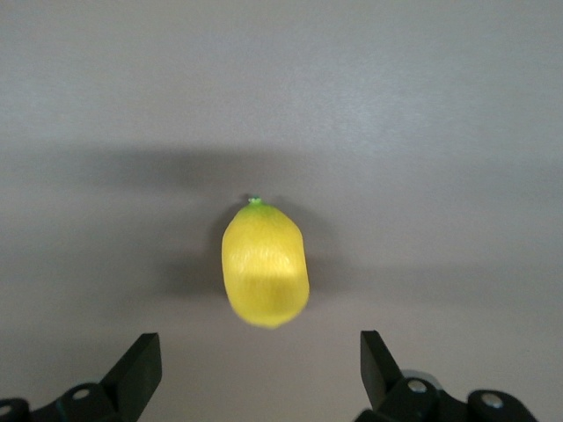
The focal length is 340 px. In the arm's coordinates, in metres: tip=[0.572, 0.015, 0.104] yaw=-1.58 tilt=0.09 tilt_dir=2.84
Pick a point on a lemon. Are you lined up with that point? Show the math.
Lemon: pixel (262, 254)
Where the gripper would land: (267, 293)
Gap right in the image ≈ -0.002 m
Gap up in the image ≈ 0.024 m
Image right, in the arm's axes = (cos(yaw), sin(yaw)) = (cos(-1.58), sin(-1.58)) = (-0.009, -1.000)
Image up, in the arm's axes = (-sin(yaw), cos(yaw)) = (1.000, -0.009)
Move = gap right × image right + gap up × image up = -0.002 × (-0.009, -1.000) + 0.024 × (1.000, -0.009) = (0.024, 0.002) m
Target = tip + move = (0.572, 0.015) + (0.024, 0.002) = (0.596, 0.017) m
Length of the move = √(0.024² + 0.002²) = 0.024 m
Lined up (within 0.02 m)? 0.024 ≥ 0.02, so no
